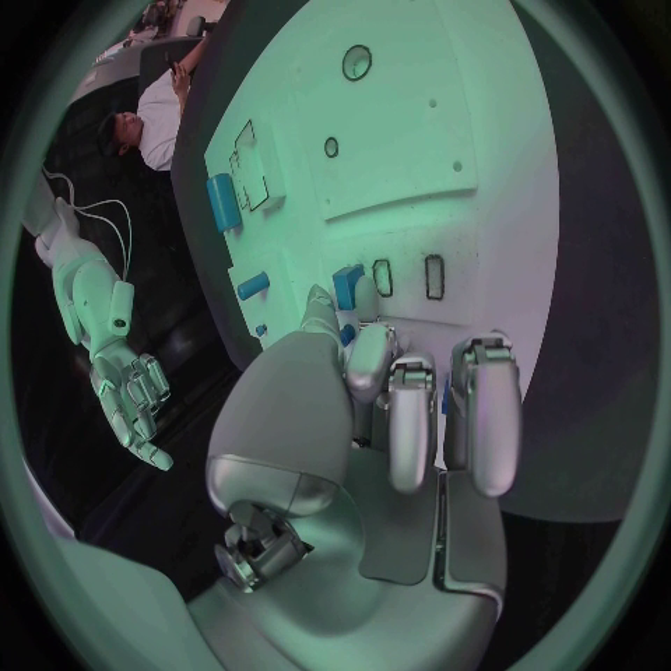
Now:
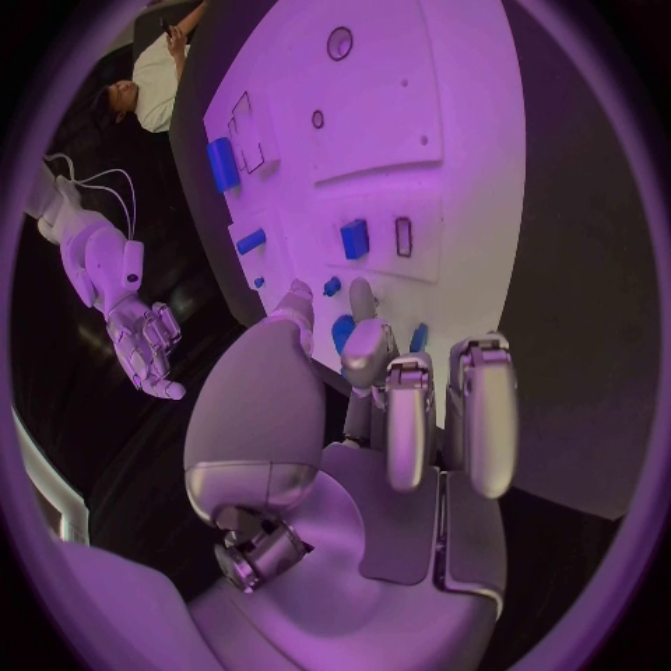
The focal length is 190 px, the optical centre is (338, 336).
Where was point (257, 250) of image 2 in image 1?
[260, 296]
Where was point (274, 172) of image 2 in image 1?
[279, 209]
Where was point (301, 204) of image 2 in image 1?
[310, 244]
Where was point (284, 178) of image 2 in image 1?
[290, 215]
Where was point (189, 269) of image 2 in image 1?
[188, 311]
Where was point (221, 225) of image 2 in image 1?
[221, 268]
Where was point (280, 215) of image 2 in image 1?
[285, 257]
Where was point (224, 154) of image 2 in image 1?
[225, 191]
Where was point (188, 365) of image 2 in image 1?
[184, 409]
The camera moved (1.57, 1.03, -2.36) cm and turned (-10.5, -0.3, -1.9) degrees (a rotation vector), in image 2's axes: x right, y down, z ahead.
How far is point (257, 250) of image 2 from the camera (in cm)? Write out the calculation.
Same point in image 1: (260, 296)
Lens distortion: too large to triangulate
Depth ≈ 25.6 cm
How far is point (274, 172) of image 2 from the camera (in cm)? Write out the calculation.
Same point in image 1: (279, 209)
Lens distortion: too large to triangulate
Depth ≈ 17.5 cm
